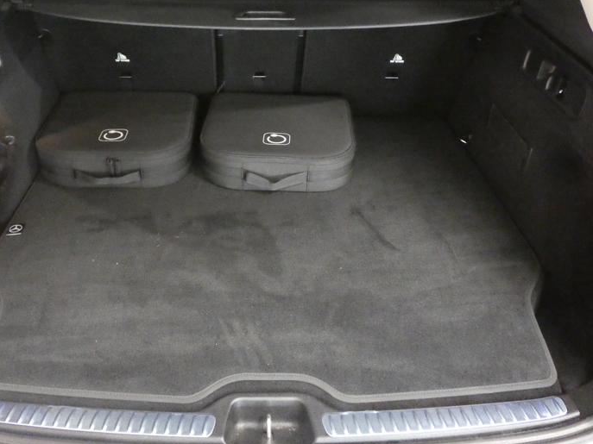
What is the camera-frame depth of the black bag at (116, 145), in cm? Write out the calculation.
Edge pixels: (36, 141), (192, 141)
Real size parallel to the image plane ≈ 40.5 cm
Apparent size = 192 - 36 = 156 px
Focal length ≈ 600 px
Depth = focal length · real size / apparent size = 600 · 40.5 / 156 = 155.8 cm
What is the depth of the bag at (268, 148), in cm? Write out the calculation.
Edge pixels: (200, 139), (355, 145)
Real size parallel to the image plane ≈ 40.0 cm
Apparent size = √((355 - 200)² + (145 - 139)²) = 155 px
Depth = focal length · real size / apparent size = 600 · 40.0 / 155 = 154.8 cm
